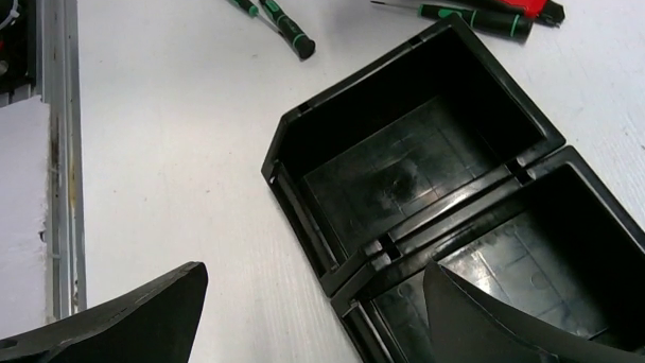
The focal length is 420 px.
the black tray at <423, 160> distance along gripper axis	17.8 cm
the black screwdriver at <511, 26> distance along gripper axis	26.7 cm
the black screwdriver at <511, 26> left or right of hand	right
